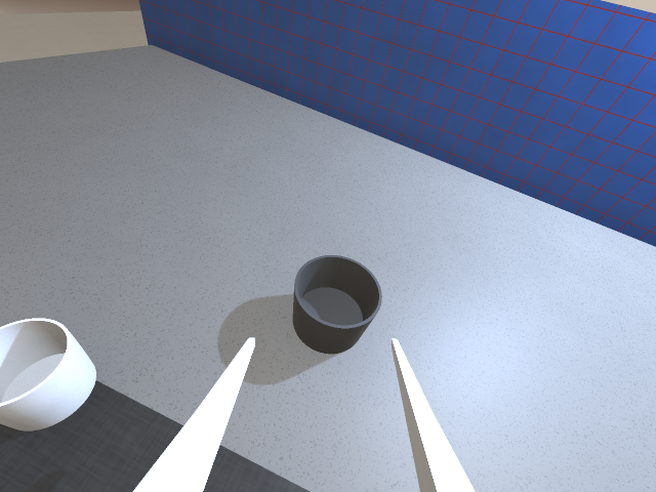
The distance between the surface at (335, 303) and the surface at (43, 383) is 17.8 cm.
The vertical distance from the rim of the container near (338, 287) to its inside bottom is 3.6 cm.
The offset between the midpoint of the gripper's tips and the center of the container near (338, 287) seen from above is 6.3 cm.
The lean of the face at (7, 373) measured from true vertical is 3 deg.
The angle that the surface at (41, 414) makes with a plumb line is 2 deg.
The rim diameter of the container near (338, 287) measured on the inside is 6.0 cm.
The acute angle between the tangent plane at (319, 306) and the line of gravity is 90 deg.
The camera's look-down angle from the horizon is 44 deg.
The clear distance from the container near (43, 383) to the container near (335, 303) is 12.4 cm.
